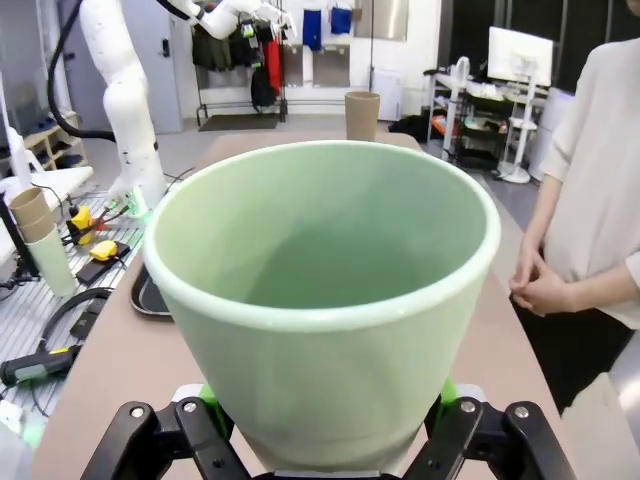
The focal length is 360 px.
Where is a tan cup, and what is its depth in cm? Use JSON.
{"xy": [361, 104], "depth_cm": 78.0}
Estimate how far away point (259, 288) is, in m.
0.131
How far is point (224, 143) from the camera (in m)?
0.989
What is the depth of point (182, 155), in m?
3.229
